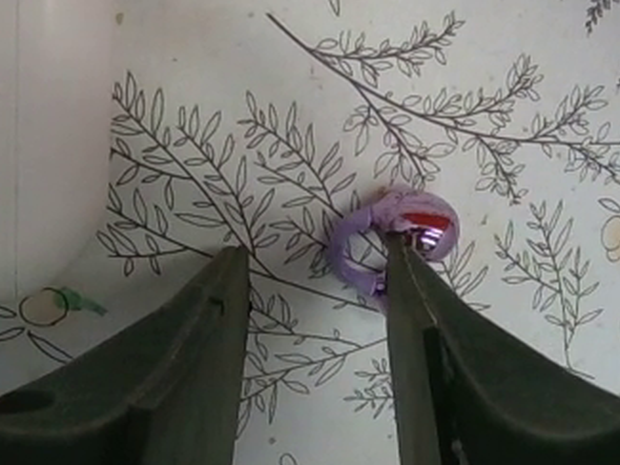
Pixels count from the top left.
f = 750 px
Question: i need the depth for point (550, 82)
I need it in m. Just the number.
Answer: 0.171

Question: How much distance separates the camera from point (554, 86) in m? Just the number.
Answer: 0.172

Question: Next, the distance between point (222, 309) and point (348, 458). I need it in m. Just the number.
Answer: 0.087

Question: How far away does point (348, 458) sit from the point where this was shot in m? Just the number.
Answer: 0.185

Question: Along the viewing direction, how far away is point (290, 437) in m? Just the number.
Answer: 0.176

